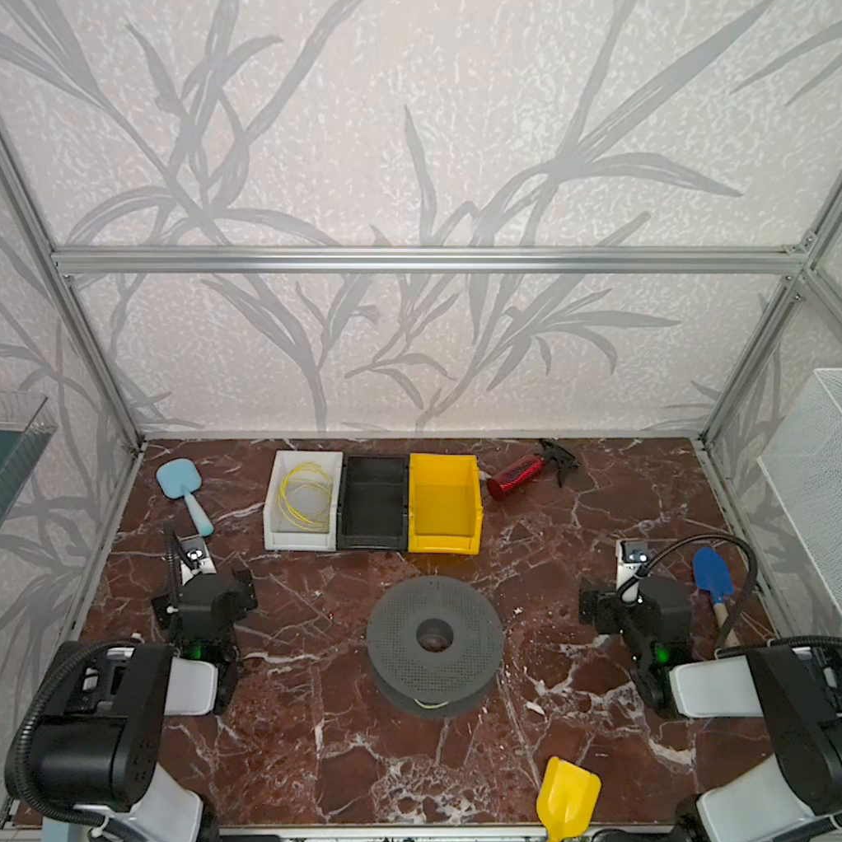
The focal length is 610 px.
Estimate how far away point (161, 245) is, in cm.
96.2
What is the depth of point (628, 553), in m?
0.835
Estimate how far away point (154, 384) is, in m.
1.177
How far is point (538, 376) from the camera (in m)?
1.179
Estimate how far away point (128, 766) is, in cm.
45.4
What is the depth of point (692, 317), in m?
1.079
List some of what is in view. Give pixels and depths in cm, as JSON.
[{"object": "grey cable spool", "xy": [436, 643], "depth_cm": 94.8}, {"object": "teal toy shovel", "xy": [179, 477], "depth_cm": 115.8}, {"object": "red black spray bottle", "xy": [547, 454], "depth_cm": 117.4}, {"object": "yellow toy shovel", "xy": [567, 803], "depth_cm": 79.3}, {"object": "white plastic bin", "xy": [301, 502], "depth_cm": 109.1}, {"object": "yellow plastic bin", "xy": [446, 516], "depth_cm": 107.5}]
